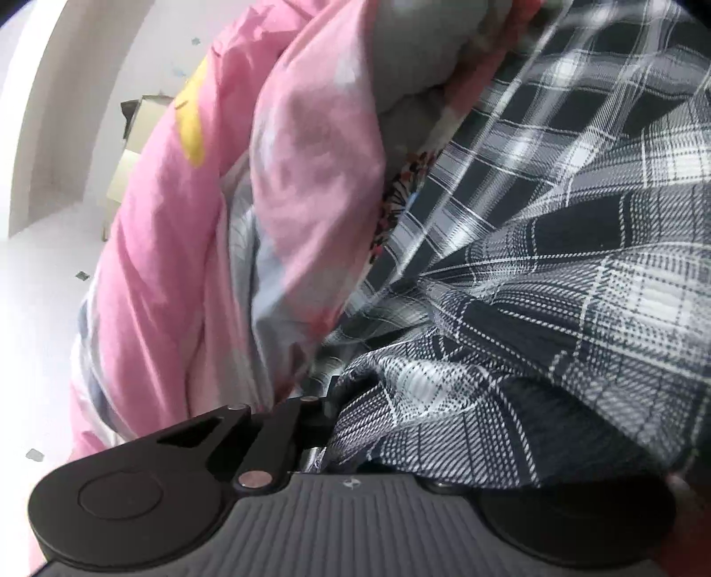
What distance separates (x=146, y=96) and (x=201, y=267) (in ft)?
6.683

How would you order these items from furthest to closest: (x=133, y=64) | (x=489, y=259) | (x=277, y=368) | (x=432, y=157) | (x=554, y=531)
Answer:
(x=133, y=64) > (x=277, y=368) > (x=432, y=157) > (x=489, y=259) > (x=554, y=531)

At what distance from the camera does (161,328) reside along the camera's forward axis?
275 mm

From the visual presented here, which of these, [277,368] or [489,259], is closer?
[489,259]

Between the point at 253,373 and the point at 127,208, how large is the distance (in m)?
0.197

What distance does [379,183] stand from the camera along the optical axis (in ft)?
0.754

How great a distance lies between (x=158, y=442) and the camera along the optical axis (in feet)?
0.211

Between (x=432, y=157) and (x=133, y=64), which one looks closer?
(x=432, y=157)

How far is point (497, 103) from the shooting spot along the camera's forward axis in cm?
16.1

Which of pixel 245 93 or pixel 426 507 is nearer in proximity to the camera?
pixel 426 507

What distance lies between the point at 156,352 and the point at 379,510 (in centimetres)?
30.2

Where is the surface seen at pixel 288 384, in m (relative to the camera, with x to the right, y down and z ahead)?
(-0.066, 0.079, 0.319)

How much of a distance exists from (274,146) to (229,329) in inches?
6.59

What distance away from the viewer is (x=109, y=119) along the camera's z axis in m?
1.696

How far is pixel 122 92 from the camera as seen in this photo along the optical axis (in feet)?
5.269

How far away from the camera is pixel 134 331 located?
0.259 m

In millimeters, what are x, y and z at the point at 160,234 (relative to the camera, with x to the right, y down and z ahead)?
(-171, -62, 253)

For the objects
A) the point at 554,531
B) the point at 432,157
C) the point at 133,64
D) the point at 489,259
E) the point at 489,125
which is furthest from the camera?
the point at 133,64

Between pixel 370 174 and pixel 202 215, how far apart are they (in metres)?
0.156

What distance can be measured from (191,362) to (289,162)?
8.46 inches

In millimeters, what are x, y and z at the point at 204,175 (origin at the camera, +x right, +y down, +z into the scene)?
(-133, -114, 258)

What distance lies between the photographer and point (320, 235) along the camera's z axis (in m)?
0.229

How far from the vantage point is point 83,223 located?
1.861 metres
